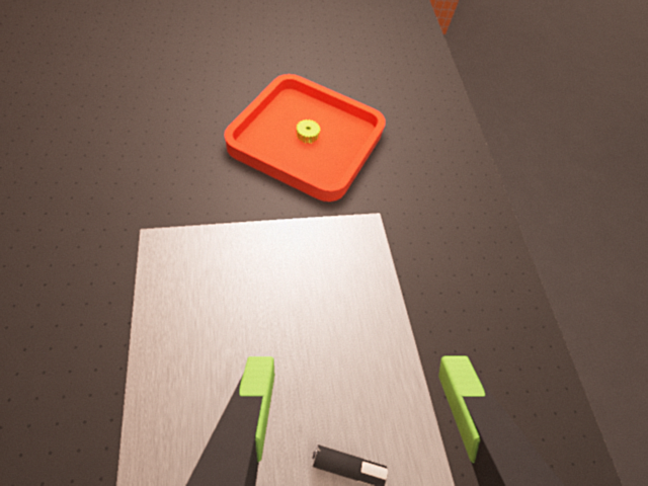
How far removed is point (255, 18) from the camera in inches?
21.25

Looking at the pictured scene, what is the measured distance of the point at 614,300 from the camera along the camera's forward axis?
1103 millimetres

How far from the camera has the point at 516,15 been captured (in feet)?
6.135

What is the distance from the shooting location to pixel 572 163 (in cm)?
137.7

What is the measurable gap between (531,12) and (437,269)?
83.65 inches

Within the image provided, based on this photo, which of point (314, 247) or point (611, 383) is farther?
point (611, 383)

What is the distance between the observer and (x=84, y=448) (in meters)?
0.262

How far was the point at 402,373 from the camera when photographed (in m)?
0.311

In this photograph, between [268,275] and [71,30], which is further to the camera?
[71,30]

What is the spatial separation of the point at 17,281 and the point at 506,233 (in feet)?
1.457

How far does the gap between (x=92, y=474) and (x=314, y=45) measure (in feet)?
1.696

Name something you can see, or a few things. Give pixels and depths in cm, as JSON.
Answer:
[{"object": "gear", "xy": [308, 132], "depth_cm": 41.9}, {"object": "battery", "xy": [349, 466], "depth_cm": 26.1}, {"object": "tray", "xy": [284, 145], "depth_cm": 42.0}]

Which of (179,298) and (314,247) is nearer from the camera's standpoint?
(179,298)

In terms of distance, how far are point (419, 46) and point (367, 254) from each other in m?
0.359

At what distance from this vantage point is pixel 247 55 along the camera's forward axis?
49.6 cm

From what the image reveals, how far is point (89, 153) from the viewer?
15.28 inches

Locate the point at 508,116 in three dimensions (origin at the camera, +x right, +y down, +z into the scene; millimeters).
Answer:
(700, -477, 1470)

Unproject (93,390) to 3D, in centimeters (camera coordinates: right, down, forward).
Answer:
(-16.6, 10.6, 28.0)
